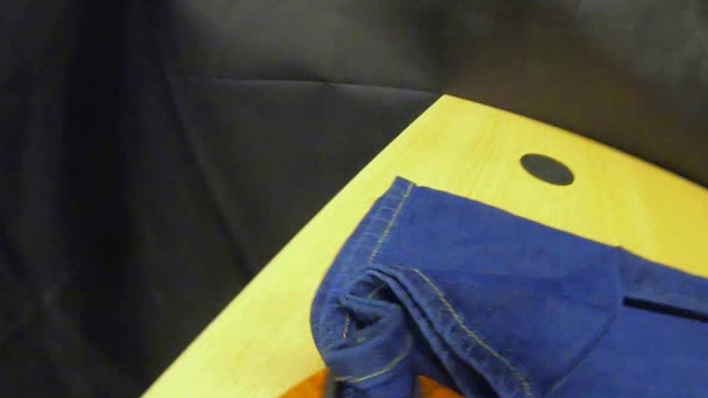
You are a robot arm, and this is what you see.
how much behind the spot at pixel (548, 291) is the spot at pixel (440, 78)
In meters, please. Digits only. 0.237
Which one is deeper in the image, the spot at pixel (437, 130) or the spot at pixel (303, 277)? spot at pixel (437, 130)
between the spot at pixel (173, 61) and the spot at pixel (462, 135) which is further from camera spot at pixel (173, 61)
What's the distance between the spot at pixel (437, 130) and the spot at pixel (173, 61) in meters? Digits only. 0.345
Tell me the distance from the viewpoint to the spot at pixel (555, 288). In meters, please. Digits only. 0.152
